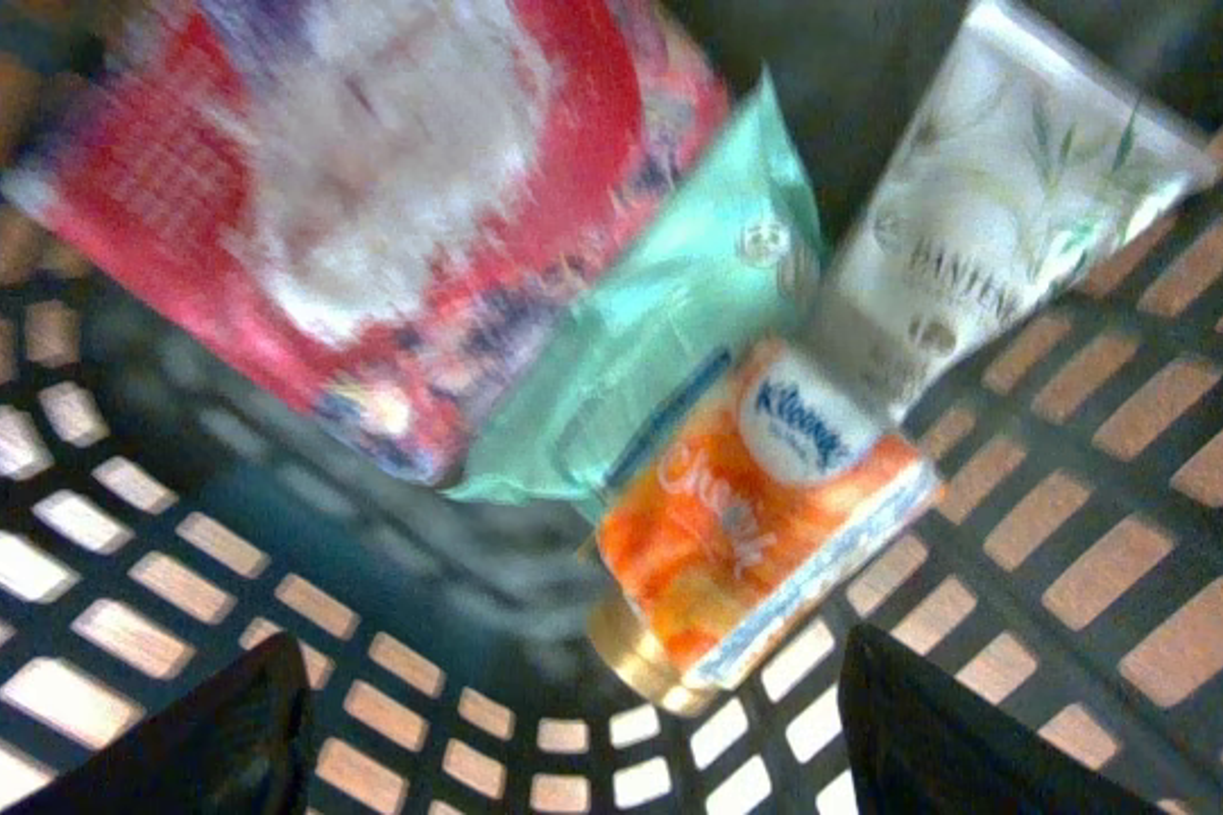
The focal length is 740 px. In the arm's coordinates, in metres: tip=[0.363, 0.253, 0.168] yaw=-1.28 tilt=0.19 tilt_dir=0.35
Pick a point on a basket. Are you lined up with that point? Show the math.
Basket: pixel (116, 521)
Spot straight below the gripper: (582, 428)
Gap right in the picture ≈ -0.135 m
Gap up in the picture ≈ -0.032 m
Picture right, in the arm's axes = (cos(yaw), sin(yaw)) = (cos(-1.28), sin(-1.28)) = (0.287, -0.958)
Picture up, in the arm's axes = (-sin(yaw), cos(yaw)) = (0.958, 0.287)
Move = gap right * picture right + gap up * picture up = -0.135 * (0.287, -0.958) + (-0.032) * (0.958, 0.287) = (-0.069, 0.120) m
New position = tip + move = (0.363, 0.253) + (-0.069, 0.120) = (0.294, 0.373) m
Length of the move = sqrt((-0.069)^2 + 0.120^2) = 0.138 m
Lined up (within 0.02 m)? 0.138 >= 0.02, so no
